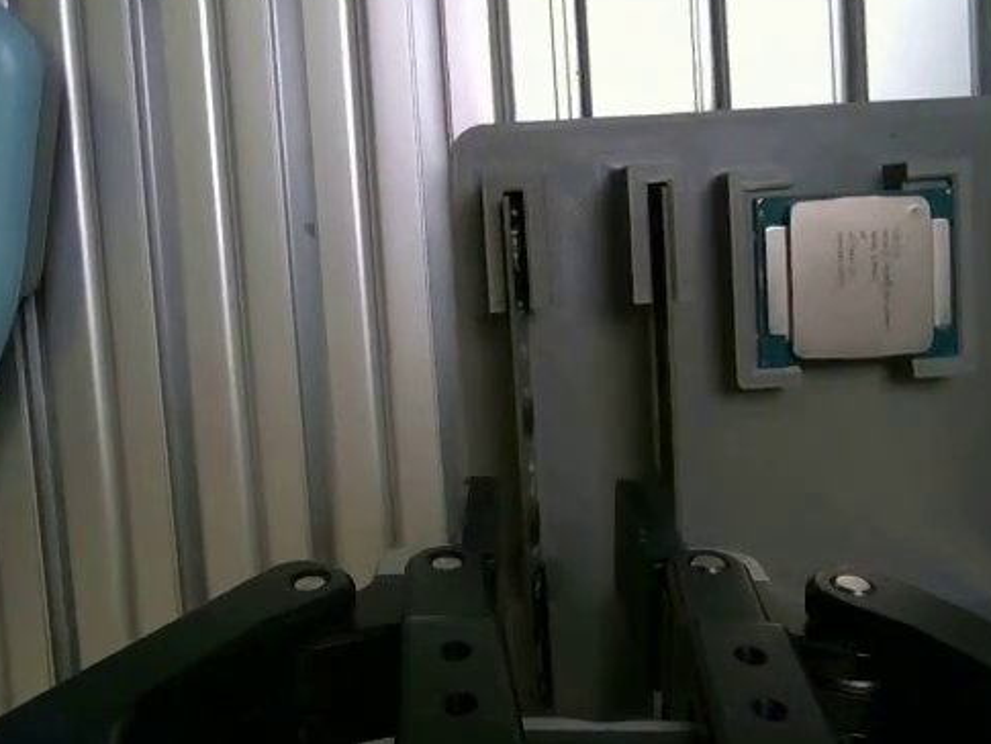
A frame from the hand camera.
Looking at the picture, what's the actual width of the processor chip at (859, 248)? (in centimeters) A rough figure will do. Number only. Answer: 4
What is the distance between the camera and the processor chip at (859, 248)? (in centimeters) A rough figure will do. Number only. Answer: 21
